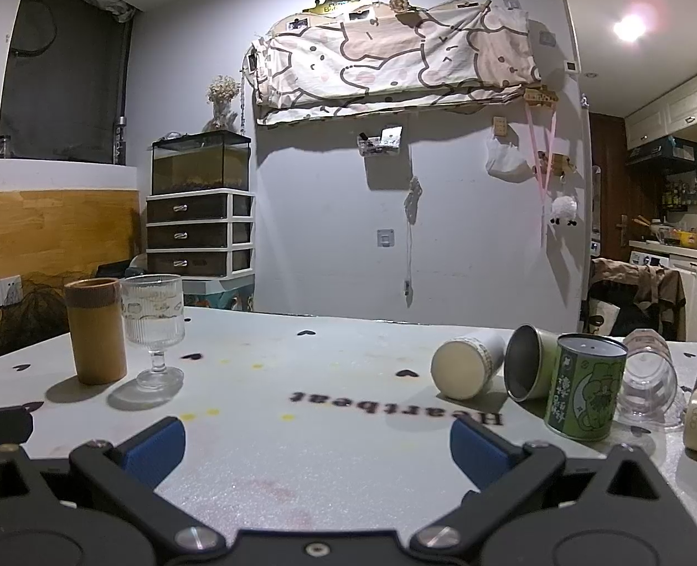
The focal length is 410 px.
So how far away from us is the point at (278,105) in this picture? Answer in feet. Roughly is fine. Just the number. 4
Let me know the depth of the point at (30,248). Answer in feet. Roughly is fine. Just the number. 3
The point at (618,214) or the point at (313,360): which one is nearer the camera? point at (313,360)
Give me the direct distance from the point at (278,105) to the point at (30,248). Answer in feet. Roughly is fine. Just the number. 3
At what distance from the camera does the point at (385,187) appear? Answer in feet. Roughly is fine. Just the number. 4
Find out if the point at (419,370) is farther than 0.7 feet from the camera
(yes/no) yes
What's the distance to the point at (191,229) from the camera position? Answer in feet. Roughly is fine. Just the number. 4
